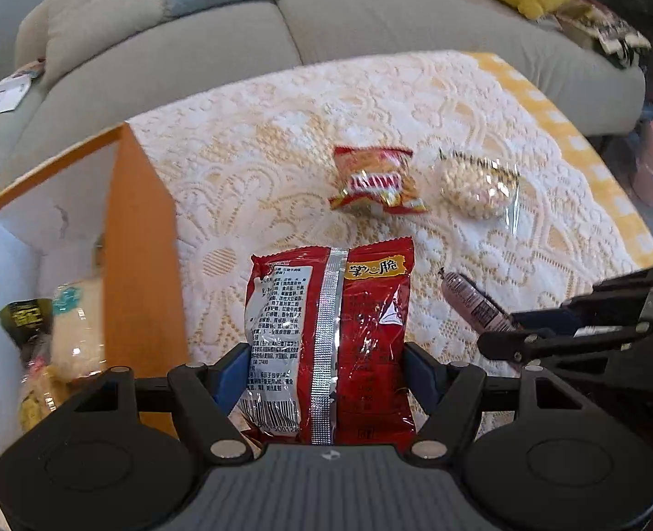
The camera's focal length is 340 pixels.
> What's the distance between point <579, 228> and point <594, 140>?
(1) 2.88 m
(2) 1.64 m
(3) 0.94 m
(3) 0.94 m
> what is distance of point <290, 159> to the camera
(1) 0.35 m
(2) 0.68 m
(1) 0.35 m
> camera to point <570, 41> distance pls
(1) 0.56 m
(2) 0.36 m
(1) 0.56 m
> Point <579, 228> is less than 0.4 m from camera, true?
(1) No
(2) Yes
(2) Yes
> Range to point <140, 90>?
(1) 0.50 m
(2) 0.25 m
(1) 0.50 m
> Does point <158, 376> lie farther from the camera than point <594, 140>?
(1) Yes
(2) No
(2) No
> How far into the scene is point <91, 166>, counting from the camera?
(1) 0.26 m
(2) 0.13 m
(1) 0.26 m
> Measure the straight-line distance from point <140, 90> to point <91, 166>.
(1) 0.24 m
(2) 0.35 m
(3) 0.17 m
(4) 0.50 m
(2) 0.35 m
